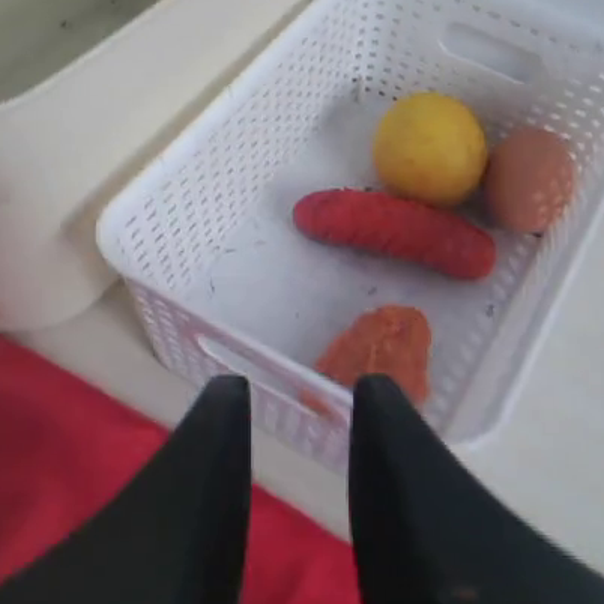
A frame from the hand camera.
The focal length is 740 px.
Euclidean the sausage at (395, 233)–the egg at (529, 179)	67 millimeters.
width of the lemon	54 millimeters.
